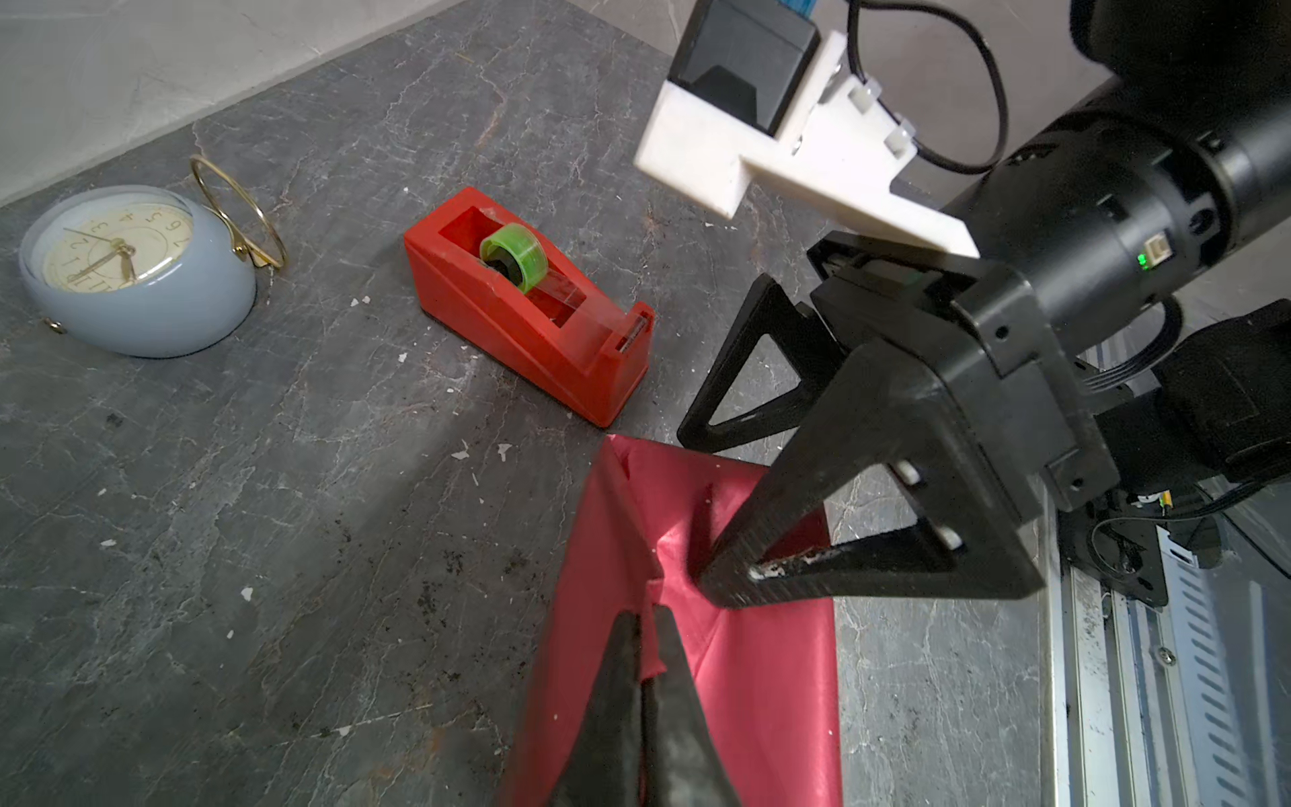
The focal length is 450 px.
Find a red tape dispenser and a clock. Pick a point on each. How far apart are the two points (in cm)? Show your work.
Red tape dispenser: pixel (499, 284), depth ≈ 25.4 cm
Clock: pixel (136, 264), depth ≈ 23.3 cm
Offset across the image ≈ 18.3 cm
Depth offset = 25.4 - 23.3 = 2.1 cm
Straight-line distance = √(offset across the image² + depth offset²) = √(18.3² + 2.1²) = 18.4 cm
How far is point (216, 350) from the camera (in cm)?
27.0
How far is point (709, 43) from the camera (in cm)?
10.7
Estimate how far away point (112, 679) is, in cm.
19.4
